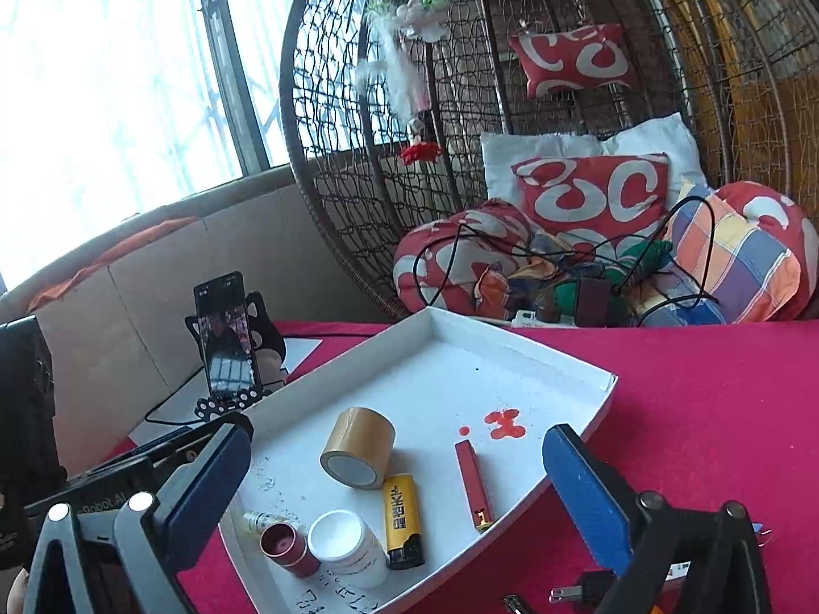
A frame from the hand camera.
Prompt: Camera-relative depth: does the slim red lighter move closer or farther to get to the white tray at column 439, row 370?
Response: farther

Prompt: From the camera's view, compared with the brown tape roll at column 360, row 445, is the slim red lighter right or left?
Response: right

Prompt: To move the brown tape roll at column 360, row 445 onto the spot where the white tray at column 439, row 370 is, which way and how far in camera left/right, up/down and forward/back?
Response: 2.9 inches to the right, then 1.5 inches up, then 5.2 inches forward

